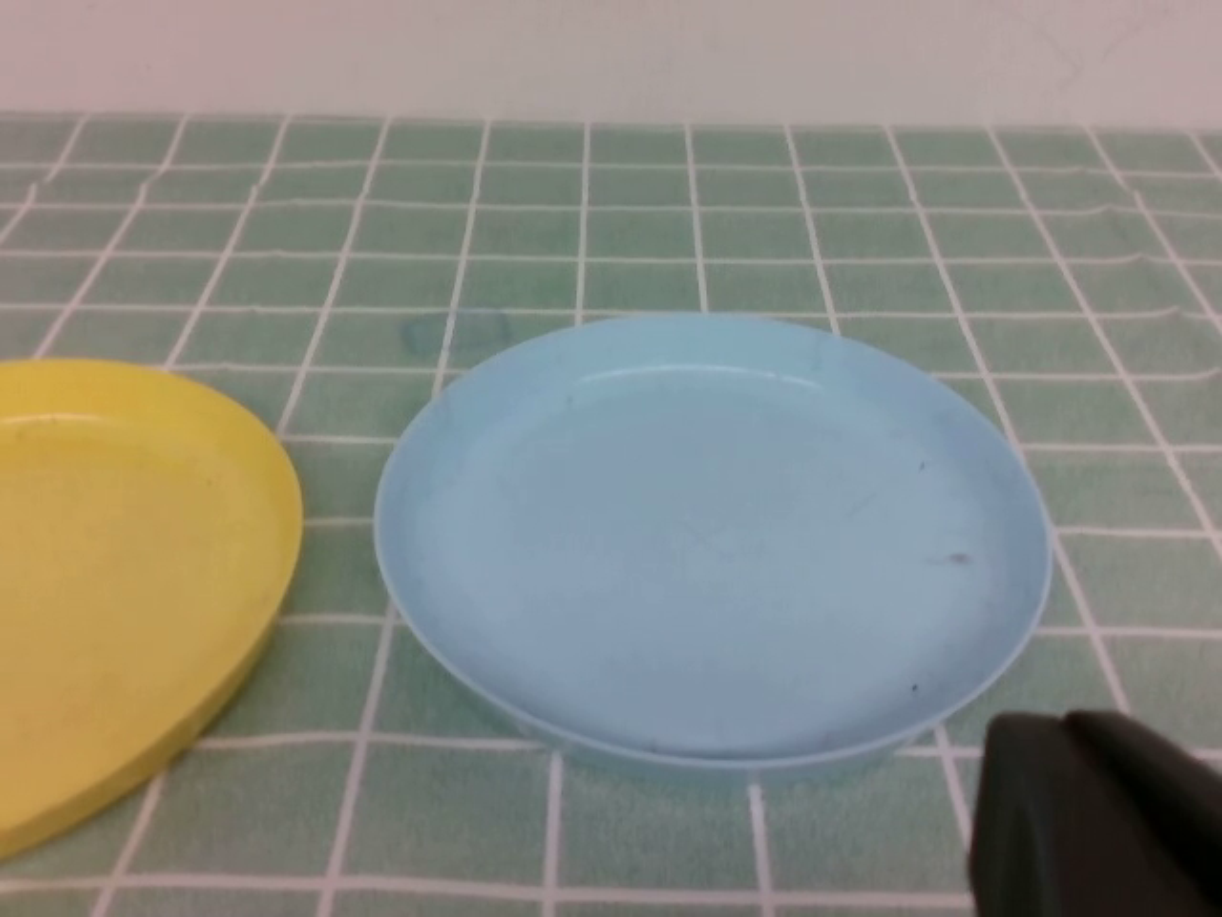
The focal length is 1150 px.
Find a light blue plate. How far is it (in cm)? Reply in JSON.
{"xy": [713, 537], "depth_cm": 34.3}
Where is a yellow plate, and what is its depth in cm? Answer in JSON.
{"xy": [123, 572], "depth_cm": 32.9}
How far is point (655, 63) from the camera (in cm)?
51.7
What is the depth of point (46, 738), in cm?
28.9
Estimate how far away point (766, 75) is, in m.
0.52
